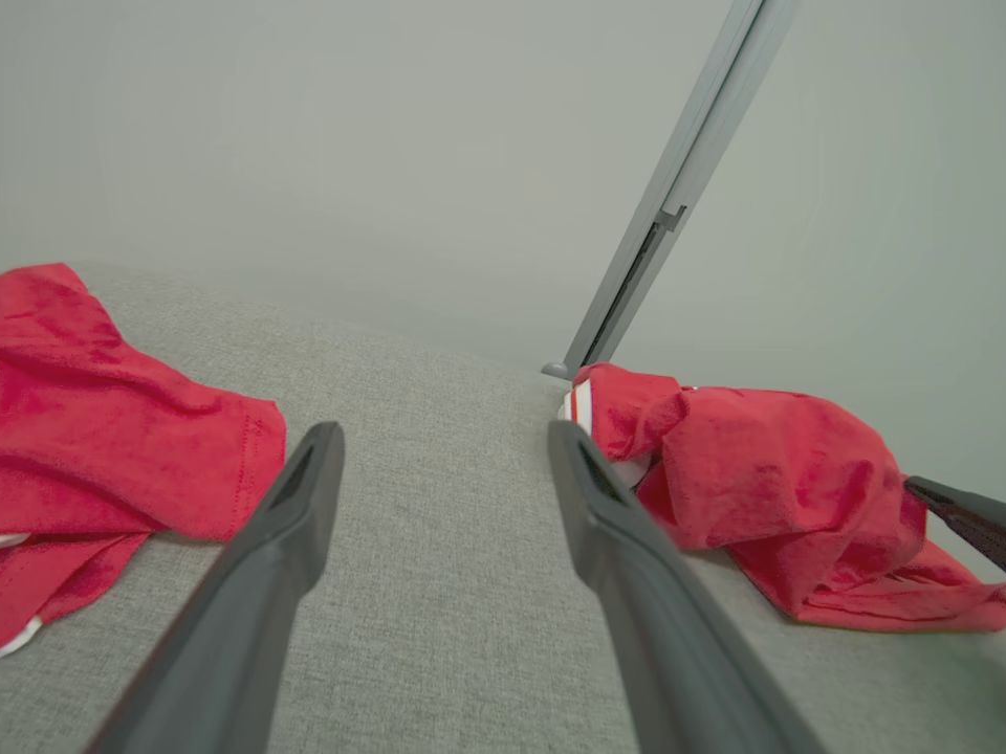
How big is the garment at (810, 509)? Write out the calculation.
Actual size ≈ 29.5 cm
Opposite edges: (588, 367), (999, 630)
Size in pixels = √((999 − 588)² + (630 − 367)²) = 488 px
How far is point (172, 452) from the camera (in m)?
0.201
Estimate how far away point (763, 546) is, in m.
0.266
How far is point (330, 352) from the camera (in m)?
0.358
